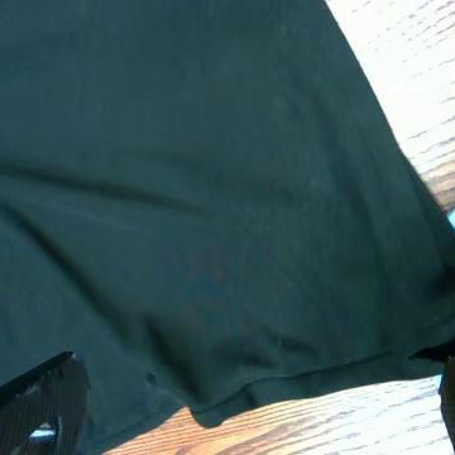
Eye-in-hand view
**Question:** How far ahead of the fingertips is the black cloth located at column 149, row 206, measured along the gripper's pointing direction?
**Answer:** 7.1 inches

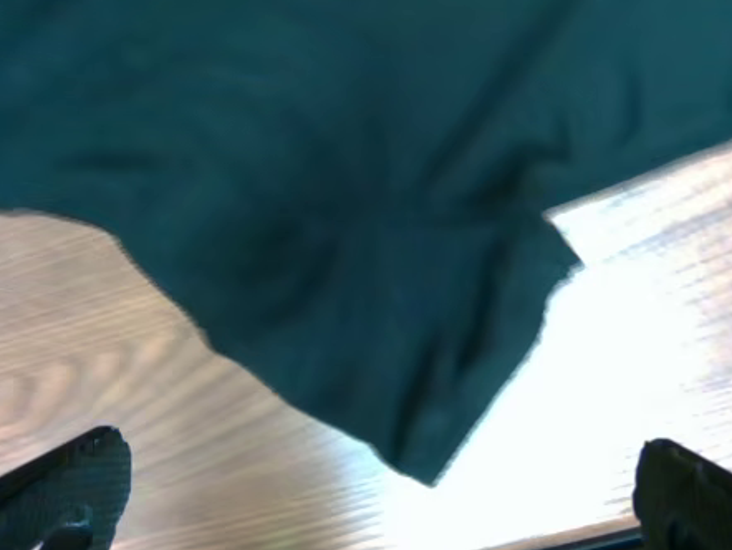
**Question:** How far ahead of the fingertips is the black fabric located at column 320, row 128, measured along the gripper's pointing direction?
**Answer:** 6.7 inches

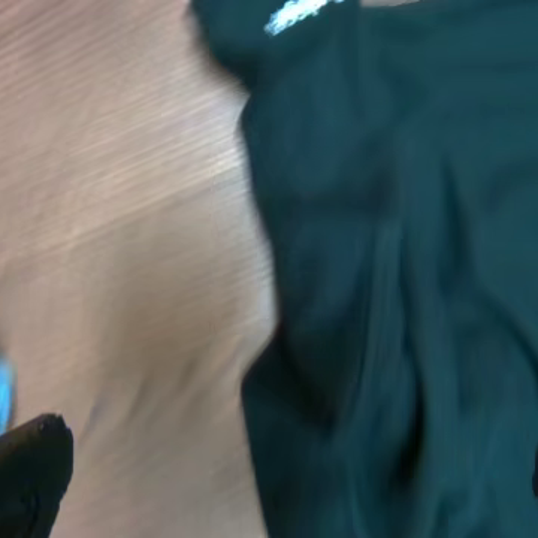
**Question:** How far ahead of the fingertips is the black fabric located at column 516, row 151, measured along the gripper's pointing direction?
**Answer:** 8.8 inches

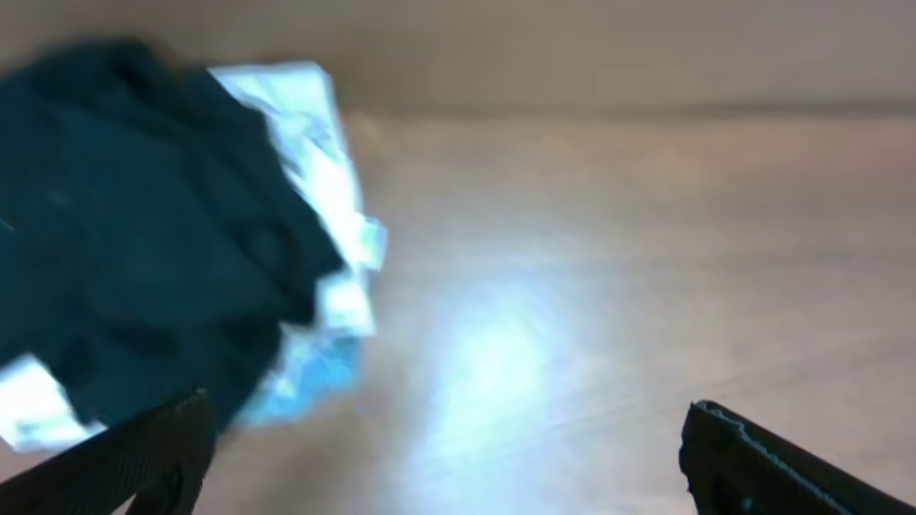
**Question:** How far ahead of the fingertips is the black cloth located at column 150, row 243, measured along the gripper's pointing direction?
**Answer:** 7.1 inches

